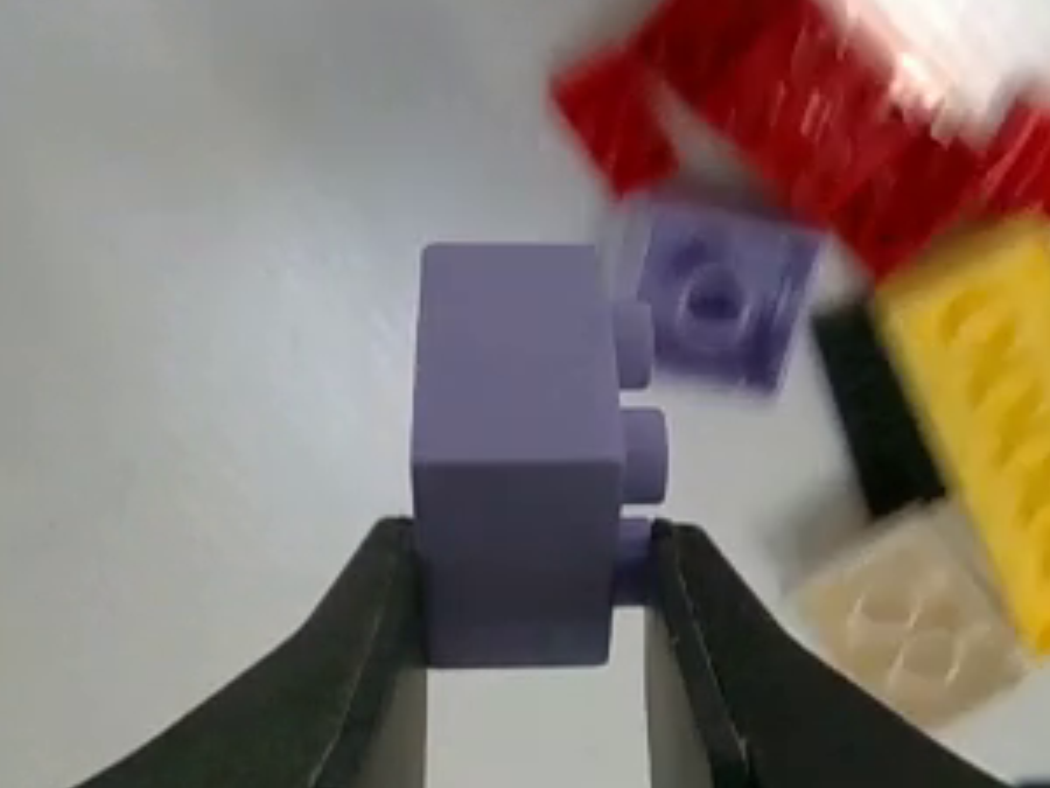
<question>Does moving the yellow brick at [978, 327] to the image centre require increasing its x-coordinate?</question>
<answer>no</answer>
<question>When painting this scene from back to front, would the red lego at [603, 99] be painted after the pale purple lego at [526, 443]?</question>
<answer>no</answer>
<question>Of the statements the pale purple lego at [526, 443] is nearer or the red lego at [603, 99] is nearer, regarding closeness to the lens, which one is an error?</question>
<answer>the red lego is nearer</answer>
<question>Taking min over x of the image's centre point and the yellow brick at [978, 327], which would be picked, the centre or the object?</question>
<answer>the centre</answer>
